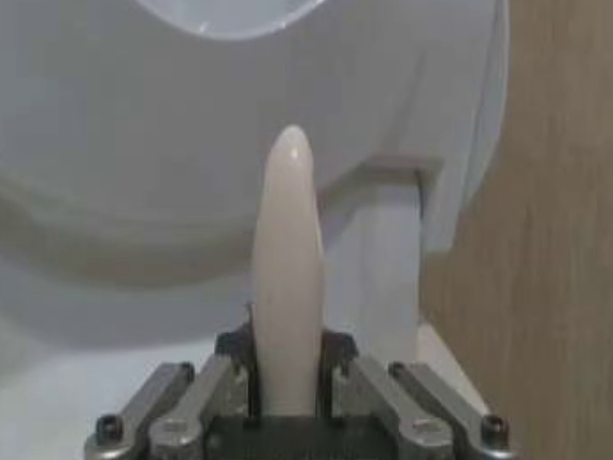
[request] Distance of the spot at pixel x=316, y=163 from the lens?
(A) 28.9 cm (B) 10.0 cm (C) 5.9 cm (D) 17.0 cm
[reply] (A)
[request] What's the depth to the spot at pixel x=266, y=312?
(A) 17.5 cm (B) 54.6 cm (C) 30.9 cm
[reply] (A)
[request] distance from camera to the spot at pixel x=589, y=99?
(A) 6.7 cm (B) 14.0 cm (C) 29.4 cm (D) 61.8 cm
[reply] (D)
[request] I want to know how far the spot at pixel x=151, y=7 is from the camera.
(A) 21.5 cm (B) 10.0 cm (C) 46.4 cm
[reply] (A)
[request] Need depth of the spot at pixel x=215, y=388 from the camera.
(A) 30.7 cm (B) 14.8 cm (C) 7.2 cm (D) 3.5 cm
[reply] (B)
[request] Looking at this photo, what's the depth of the spot at pixel x=413, y=71?
(A) 3.4 cm (B) 30.6 cm (C) 14.7 cm (D) 7.1 cm
[reply] (B)
